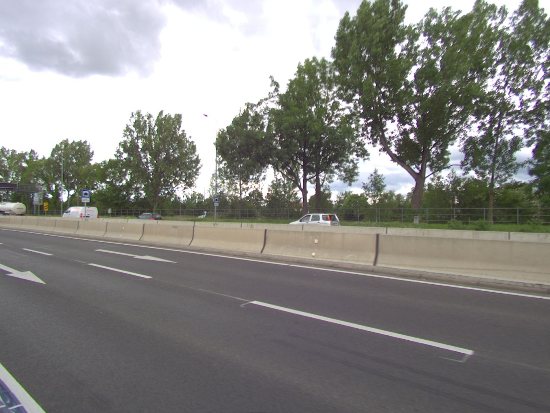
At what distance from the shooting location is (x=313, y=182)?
139 feet

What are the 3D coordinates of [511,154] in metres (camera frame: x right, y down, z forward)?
(17.85, -3.85, 26.83)

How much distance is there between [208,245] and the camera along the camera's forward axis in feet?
38.7

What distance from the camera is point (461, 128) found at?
31327 millimetres

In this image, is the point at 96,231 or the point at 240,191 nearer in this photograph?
the point at 96,231

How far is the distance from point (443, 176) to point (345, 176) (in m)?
9.64

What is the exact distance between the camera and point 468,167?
31.5 m

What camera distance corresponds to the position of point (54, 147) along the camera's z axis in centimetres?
7557

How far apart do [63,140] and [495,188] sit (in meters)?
82.1

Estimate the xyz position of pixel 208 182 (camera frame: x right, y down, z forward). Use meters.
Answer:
(-10.49, -3.63, 53.58)

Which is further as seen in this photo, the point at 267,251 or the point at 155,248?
the point at 155,248

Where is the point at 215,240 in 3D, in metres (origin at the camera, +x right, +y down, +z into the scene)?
(-2.10, 1.15, 11.81)

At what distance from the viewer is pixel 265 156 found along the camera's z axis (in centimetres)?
2787

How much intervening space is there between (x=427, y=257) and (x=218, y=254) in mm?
5819

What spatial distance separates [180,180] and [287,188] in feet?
62.6

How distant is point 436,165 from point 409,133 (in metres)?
3.62

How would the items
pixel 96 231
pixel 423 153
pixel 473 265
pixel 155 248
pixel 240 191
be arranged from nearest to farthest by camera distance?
1. pixel 473 265
2. pixel 155 248
3. pixel 96 231
4. pixel 423 153
5. pixel 240 191

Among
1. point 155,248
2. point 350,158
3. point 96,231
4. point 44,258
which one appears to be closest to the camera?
point 44,258

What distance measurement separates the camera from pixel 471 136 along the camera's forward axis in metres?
31.5

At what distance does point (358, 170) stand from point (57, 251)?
100 feet

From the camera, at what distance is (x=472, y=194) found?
33576mm

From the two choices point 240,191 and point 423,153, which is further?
point 240,191

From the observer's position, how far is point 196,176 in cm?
5784
